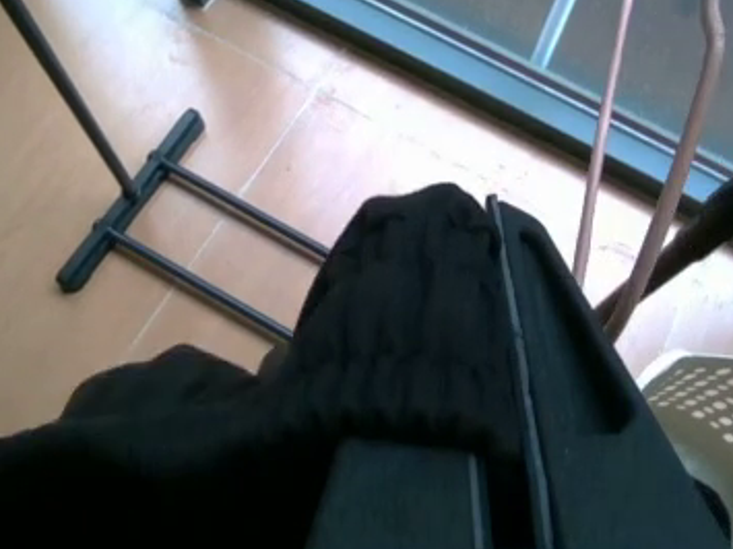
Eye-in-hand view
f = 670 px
Depth to pixel (535, 56), please.
Answer:
123 centimetres
Which sits further from the lens, pixel (83, 17) or pixel (731, 492)?
Answer:
Pixel (83, 17)
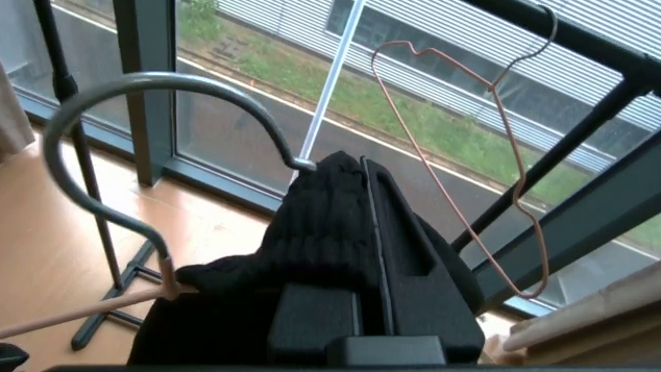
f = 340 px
Depth to pixel (285, 20), please.
Answer:
93 centimetres
Which sits further from the lens, pixel (37, 151) or pixel (413, 78)?
Answer:
Pixel (37, 151)
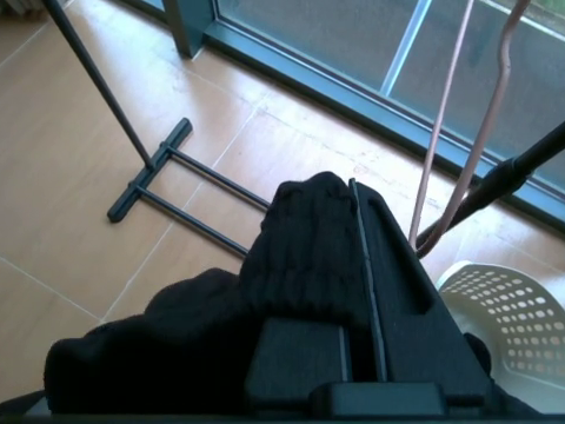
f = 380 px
Depth to pixel (246, 106), please.
Answer:
130 centimetres
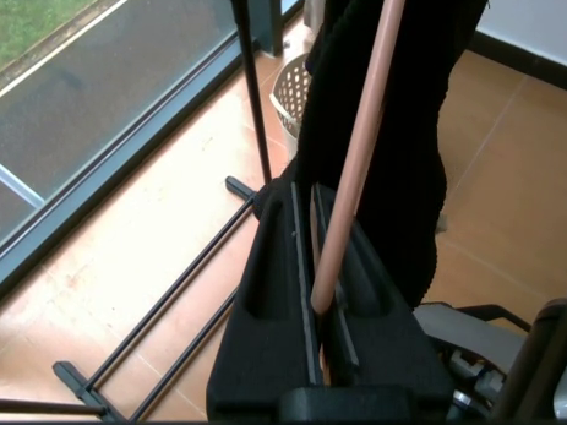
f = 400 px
Depth to pixel (535, 195), please.
Answer:
128 centimetres
